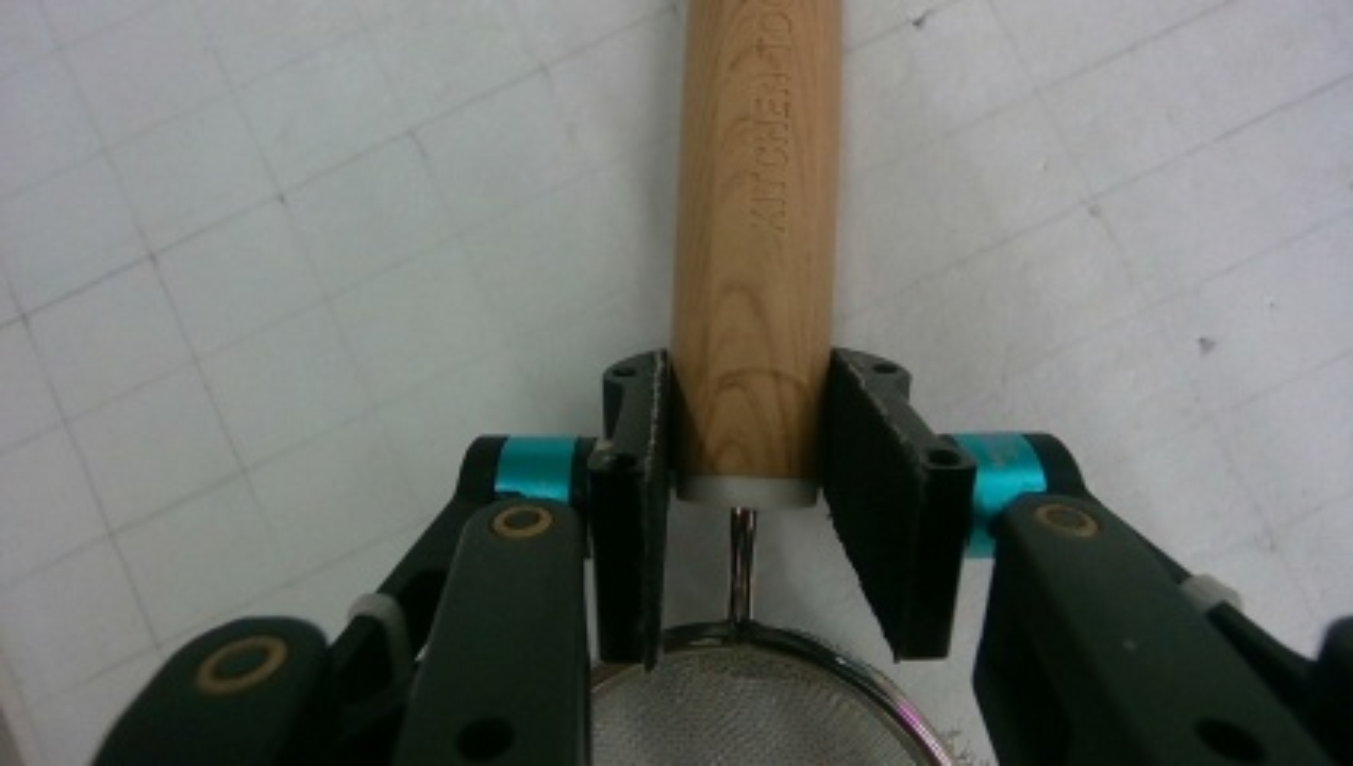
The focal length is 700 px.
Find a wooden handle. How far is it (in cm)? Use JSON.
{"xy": [764, 43], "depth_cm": 8.8}
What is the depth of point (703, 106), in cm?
8.9
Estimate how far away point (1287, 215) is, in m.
0.110
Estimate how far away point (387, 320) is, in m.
0.113
